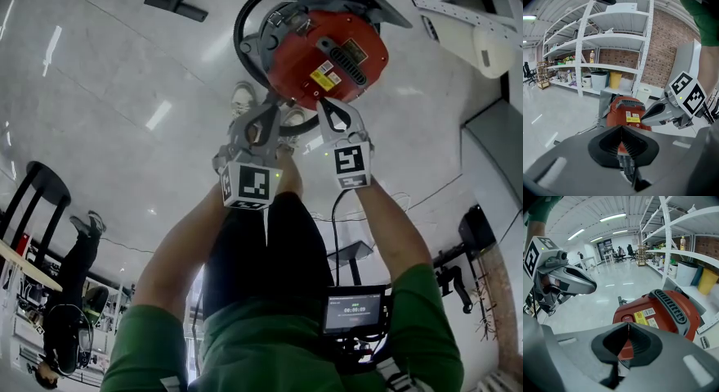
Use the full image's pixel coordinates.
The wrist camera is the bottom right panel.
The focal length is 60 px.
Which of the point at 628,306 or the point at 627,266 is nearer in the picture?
the point at 628,306

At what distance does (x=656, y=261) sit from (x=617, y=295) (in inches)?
63.54

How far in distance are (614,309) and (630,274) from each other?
112.7cm

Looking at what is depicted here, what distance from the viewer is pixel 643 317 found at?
0.132 metres

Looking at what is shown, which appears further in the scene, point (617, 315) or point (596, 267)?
point (596, 267)

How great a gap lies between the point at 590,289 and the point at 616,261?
16.218ft

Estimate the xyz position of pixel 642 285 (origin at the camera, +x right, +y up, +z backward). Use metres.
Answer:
(0.413, 0.164, -1.027)

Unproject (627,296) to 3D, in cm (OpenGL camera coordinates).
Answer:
(9.7, -3.3, -88.8)

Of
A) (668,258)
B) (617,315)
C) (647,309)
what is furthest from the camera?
(668,258)

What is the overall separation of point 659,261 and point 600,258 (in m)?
6.521

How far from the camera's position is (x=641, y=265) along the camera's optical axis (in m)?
2.078

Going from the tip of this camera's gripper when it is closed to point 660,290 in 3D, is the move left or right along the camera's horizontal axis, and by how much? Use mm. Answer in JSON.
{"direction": "right", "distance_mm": 94}

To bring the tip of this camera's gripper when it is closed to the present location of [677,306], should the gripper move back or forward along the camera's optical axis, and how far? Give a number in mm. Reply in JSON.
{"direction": "back", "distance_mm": 25}

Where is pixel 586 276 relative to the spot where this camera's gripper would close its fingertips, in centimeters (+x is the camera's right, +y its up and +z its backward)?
(-9.6, 9.6, -2.8)

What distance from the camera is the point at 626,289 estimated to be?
1.030 metres

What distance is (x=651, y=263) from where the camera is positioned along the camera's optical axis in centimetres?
155.6

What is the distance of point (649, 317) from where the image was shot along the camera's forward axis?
0.415 feet

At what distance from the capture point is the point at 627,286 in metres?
1.107

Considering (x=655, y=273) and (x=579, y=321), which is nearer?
(x=579, y=321)

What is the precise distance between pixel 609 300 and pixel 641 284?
25.99 inches

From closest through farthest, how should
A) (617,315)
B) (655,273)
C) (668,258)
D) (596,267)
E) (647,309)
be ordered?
(647,309)
(617,315)
(668,258)
(655,273)
(596,267)

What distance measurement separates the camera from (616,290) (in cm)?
107.5

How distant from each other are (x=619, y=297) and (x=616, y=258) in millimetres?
4459

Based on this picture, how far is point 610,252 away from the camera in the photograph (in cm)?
377.7

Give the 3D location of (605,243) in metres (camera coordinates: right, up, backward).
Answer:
(-1.707, 5.168, -4.797)

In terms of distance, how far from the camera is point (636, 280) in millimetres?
1240

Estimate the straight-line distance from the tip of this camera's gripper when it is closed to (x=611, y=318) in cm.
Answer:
58.9
